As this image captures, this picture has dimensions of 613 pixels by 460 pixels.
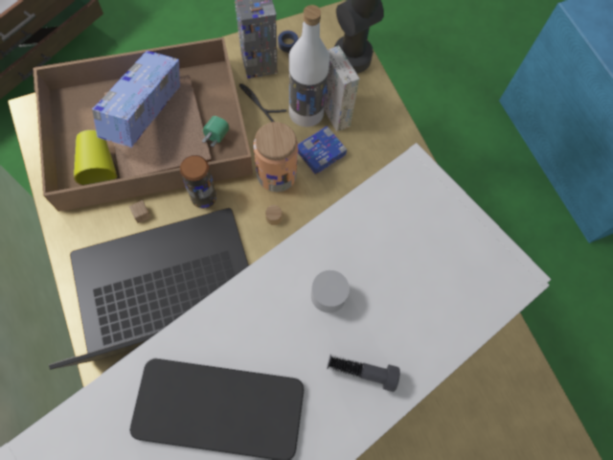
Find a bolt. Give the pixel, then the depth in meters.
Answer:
(367, 372), 0.531 meters

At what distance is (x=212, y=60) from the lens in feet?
4.13

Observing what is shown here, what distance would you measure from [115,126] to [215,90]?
10.92 inches

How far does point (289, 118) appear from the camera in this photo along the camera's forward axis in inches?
48.18

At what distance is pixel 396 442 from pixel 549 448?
0.27m

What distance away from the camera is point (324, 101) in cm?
116.9

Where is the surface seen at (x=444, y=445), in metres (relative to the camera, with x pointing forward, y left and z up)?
(0.985, -0.244, -0.380)

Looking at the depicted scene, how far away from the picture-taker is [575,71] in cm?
162.9

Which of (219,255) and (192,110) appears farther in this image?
(192,110)

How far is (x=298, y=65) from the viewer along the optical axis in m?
1.04

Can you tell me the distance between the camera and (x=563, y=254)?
1.83 meters

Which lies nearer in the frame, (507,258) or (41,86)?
(507,258)

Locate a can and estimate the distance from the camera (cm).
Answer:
(198, 181), 102.2 cm

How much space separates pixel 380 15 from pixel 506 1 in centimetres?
134.0

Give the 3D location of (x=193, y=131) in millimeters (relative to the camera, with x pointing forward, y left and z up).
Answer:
(1175, 237, 207)

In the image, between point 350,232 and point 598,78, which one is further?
point 598,78

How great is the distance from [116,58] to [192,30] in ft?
3.32

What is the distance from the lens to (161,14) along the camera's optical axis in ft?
7.01

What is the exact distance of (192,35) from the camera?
2.10m
